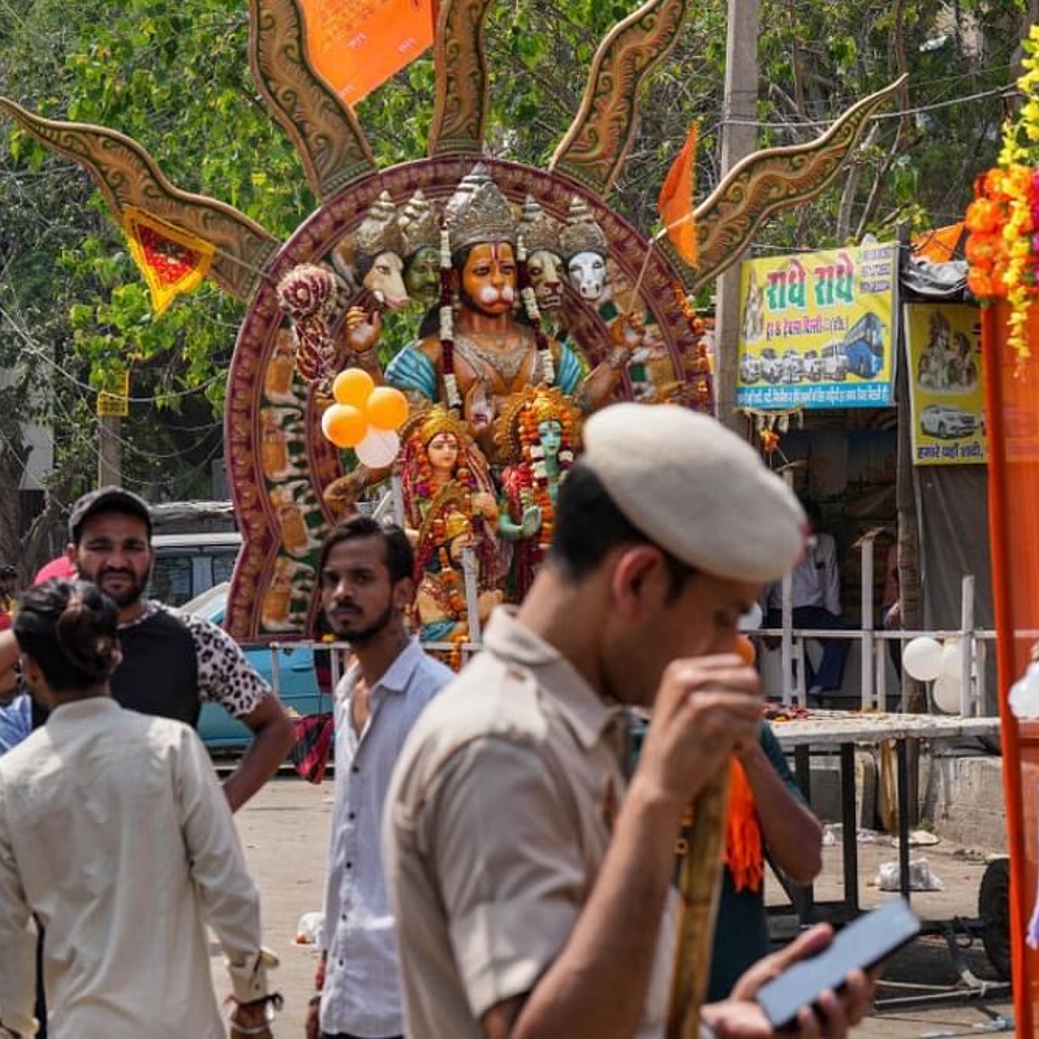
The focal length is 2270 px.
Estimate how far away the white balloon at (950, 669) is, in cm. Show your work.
Edge pixels: (949, 638), (949, 709)
Physical size: about 36.7 cm
Size in pixels = 709 - 638 = 71 px
Distance = focal length * physical size / size in pixels = 2270 * 36.7 / 71 = 1173.4 cm
